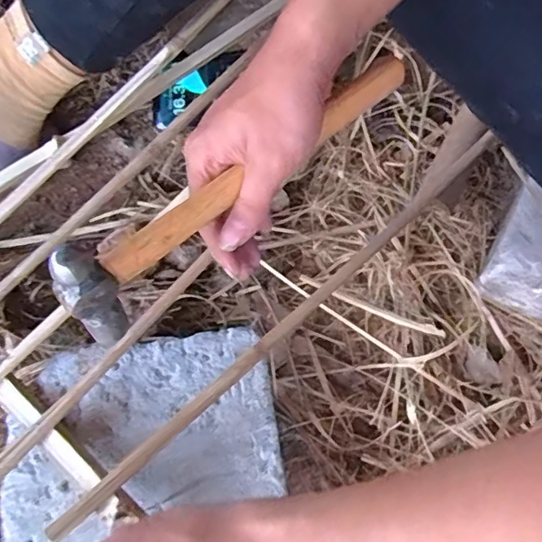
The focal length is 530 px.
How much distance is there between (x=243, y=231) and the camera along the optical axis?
32.5 centimetres

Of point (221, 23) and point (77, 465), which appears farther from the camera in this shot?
point (221, 23)

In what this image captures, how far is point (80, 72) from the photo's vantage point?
0.52 meters

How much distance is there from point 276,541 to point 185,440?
0.16 metres

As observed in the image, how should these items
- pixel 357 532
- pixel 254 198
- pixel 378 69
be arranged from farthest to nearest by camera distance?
pixel 378 69 > pixel 254 198 > pixel 357 532

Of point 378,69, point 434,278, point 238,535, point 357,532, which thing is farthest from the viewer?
point 434,278

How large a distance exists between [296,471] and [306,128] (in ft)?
1.02

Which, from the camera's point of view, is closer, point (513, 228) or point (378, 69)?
point (378, 69)

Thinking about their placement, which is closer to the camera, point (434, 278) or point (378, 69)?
point (378, 69)

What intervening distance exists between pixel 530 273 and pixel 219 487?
12.00 inches

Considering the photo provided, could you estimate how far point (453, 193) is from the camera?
0.49 m

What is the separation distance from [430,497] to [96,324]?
7.75 inches

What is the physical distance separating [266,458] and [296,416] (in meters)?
0.09

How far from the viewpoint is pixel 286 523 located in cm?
26.7

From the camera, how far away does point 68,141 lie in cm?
50.2

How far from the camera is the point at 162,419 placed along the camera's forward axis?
0.42 meters

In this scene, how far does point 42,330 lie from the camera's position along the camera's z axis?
43.0 cm

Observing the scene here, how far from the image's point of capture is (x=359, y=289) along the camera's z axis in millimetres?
525

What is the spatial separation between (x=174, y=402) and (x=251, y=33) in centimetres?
37.6

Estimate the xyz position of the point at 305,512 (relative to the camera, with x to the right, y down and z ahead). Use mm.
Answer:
(17, 121, 268)

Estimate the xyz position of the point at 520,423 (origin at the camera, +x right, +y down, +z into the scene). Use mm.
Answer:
(218, 134, 468)

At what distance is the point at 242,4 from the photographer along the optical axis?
555 mm

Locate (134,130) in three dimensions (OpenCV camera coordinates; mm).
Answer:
(-157, -162, 617)
